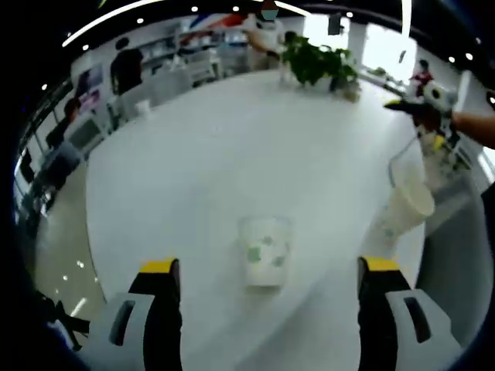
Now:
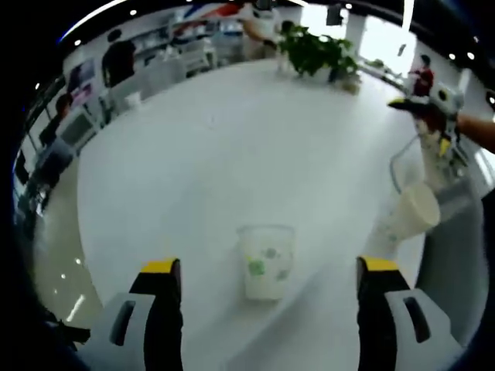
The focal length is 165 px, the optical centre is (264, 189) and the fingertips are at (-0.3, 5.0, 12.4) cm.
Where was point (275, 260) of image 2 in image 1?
[271, 249]
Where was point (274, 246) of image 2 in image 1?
[270, 236]
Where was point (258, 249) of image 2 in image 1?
[256, 239]
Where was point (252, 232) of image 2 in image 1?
[250, 223]
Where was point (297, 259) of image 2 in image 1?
[296, 258]
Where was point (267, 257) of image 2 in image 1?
[265, 247]
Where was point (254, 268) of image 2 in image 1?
[252, 257]
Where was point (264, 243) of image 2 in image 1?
[262, 233]
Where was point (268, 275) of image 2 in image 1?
[265, 264]
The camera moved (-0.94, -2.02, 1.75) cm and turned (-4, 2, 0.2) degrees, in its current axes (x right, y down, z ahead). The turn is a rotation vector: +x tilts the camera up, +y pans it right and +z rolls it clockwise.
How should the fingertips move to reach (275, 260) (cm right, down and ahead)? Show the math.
Match in image 1: (271, 249)
Lens distortion: too large to triangulate
Depth ≈ 17.5 cm
Right of the camera ≈ 1.2 cm
Down from the camera ≈ 8.0 cm
From the fingertips = (right, down, depth) - fingertips = (1.2, 8.0, 17.5) - (-0.3, 5.0, 12.4) = (1.5, 3.0, 5.1) cm
Between the fingers? no
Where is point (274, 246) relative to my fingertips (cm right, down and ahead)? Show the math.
Match in image 1: (270, 236)
Lens distortion: too large to triangulate
Depth ≈ 18.1 cm
Right of the camera ≈ 1.1 cm
Down from the camera ≈ 6.5 cm
From the fingertips = (right, down, depth) - fingertips = (1.1, 6.5, 18.1) - (-0.3, 5.0, 12.4) = (1.4, 1.5, 5.7) cm
Between the fingers? no
